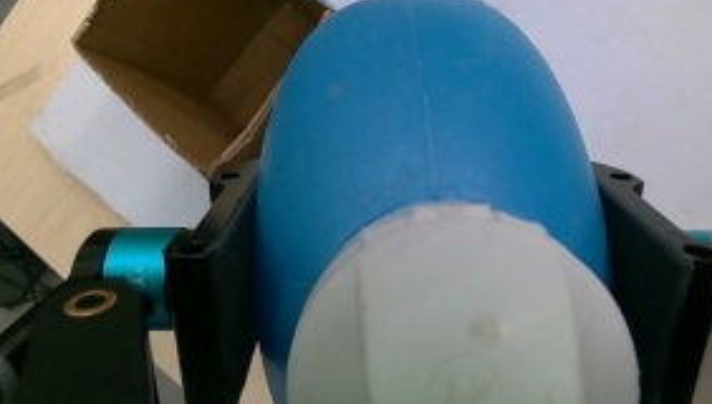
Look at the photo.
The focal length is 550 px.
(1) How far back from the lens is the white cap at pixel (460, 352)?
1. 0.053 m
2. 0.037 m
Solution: 1.
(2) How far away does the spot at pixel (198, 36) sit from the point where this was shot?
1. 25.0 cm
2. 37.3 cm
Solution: 2.
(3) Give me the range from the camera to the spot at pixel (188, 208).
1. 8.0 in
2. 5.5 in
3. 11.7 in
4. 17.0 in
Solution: 4.
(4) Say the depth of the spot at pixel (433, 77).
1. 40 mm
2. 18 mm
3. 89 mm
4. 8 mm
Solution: 3.
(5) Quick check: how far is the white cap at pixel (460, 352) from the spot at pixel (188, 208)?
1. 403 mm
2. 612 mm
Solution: 1.
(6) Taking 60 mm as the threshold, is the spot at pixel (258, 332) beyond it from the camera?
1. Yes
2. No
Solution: 1.
